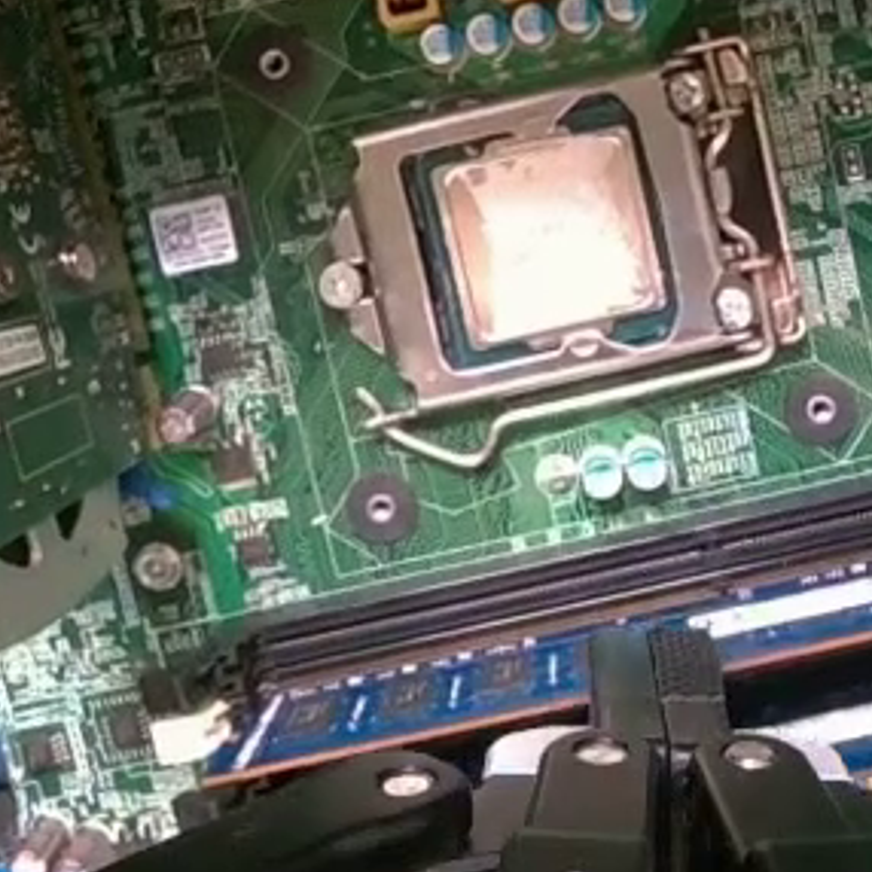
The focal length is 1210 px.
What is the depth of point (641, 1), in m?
0.19
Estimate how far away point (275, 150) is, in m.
0.20
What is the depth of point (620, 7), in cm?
18.9
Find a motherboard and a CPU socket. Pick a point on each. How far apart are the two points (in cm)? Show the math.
Motherboard: at (410, 44), depth ≈ 19.6 cm
CPU socket: at (538, 245), depth ≈ 19.4 cm
Offset across the image ≈ 3.9 cm
Depth offset = 19.6 - 19.4 = 0.2 cm
Total distance = sqrt(offset across the image^2 + depth offset^2) = sqrt(3.9^2 + 0.2^2) = 3.9 cm
